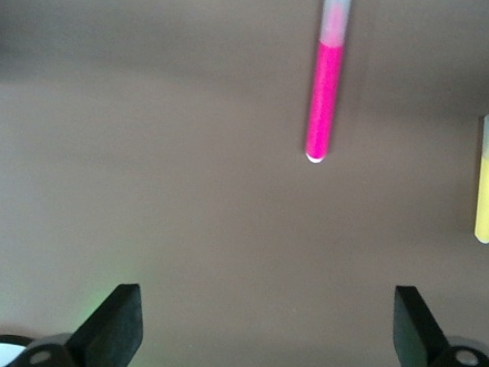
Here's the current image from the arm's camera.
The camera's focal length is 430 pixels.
Lateral shift needed to align the end effector with the pink marker @ (337, 0)? Report lengths in centimetres. Use a full sentence.

The lateral offset of the pink marker @ (337, 0) from the gripper fingertips is 3.6 cm to the right.

In image space from the wrist cam, does the gripper go up or down toward the pink marker @ (337, 0)? Use a full sentence.

In the camera picture, the vertical way to aim at the pink marker @ (337, 0) is up.

How far must I push the gripper forward so the fingertips line up with the pink marker @ (337, 0)? Report lengths in centimetres. Use a full sentence.

Measured along the approach axis, the fingertips are short of the pink marker @ (337, 0) by 10.8 cm.

